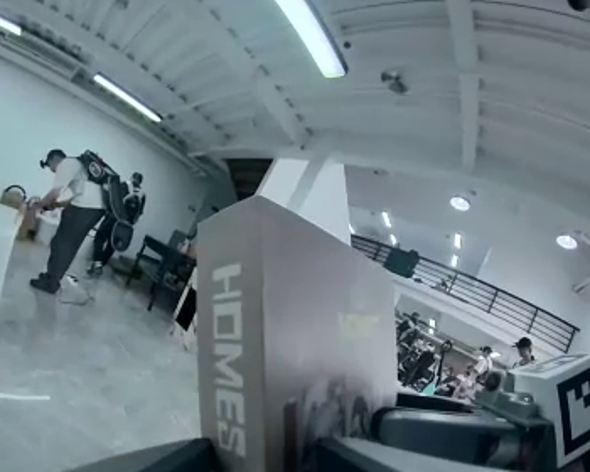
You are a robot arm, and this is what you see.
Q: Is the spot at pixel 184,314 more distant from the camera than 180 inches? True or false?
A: false
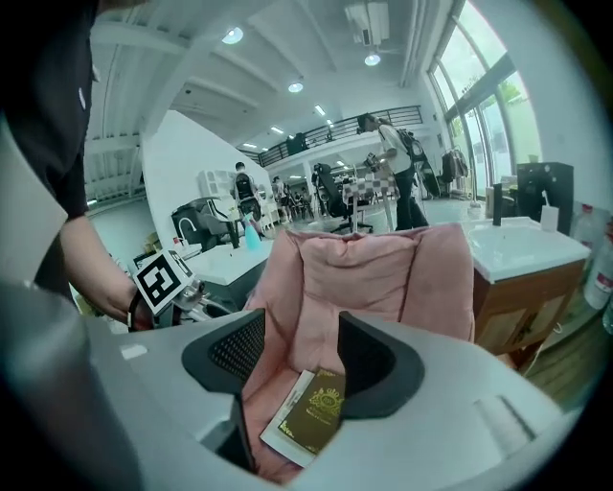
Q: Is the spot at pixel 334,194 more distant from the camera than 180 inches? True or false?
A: false
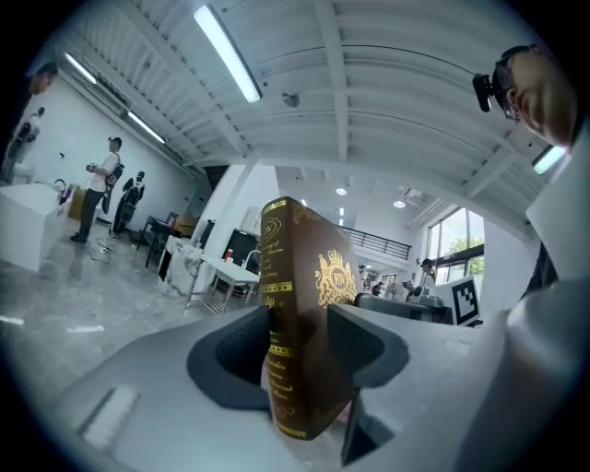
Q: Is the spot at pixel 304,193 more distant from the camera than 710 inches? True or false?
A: false
